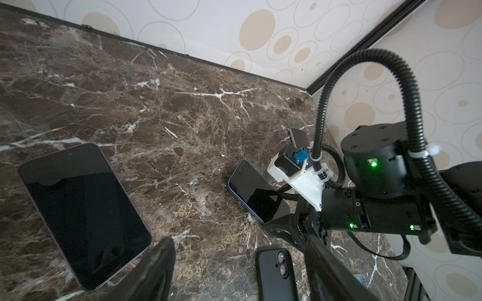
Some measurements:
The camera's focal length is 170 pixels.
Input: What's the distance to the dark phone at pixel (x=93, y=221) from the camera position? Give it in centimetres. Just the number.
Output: 19.0
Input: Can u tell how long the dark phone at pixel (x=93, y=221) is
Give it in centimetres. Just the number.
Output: 14.7
